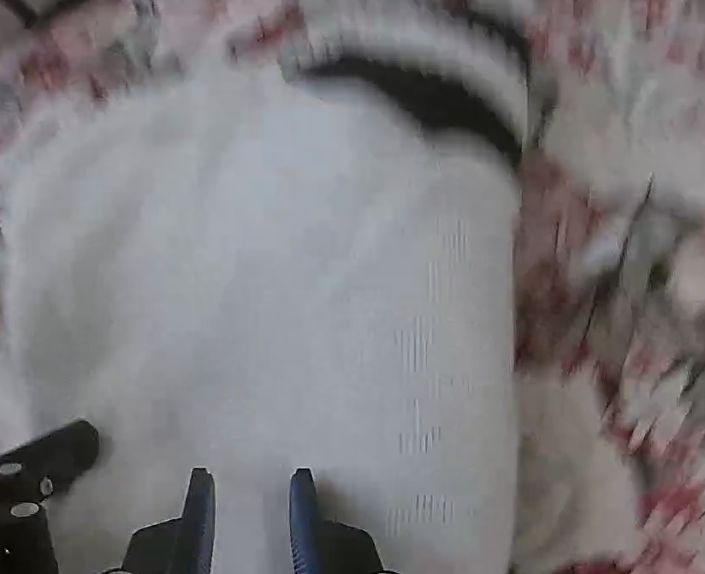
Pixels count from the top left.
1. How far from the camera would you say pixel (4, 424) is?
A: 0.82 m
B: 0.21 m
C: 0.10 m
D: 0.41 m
B: 0.21 m
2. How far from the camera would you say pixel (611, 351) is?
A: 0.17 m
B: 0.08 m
A: 0.17 m
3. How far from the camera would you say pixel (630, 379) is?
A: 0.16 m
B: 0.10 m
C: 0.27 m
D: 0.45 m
A: 0.16 m
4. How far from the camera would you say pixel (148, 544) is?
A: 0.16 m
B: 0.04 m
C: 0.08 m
C: 0.08 m
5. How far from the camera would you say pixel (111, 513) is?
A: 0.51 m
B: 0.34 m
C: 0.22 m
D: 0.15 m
D: 0.15 m
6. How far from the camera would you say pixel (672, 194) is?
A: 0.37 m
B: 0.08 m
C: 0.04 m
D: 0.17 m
D: 0.17 m
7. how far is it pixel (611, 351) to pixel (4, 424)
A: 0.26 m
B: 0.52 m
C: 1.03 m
A: 0.26 m
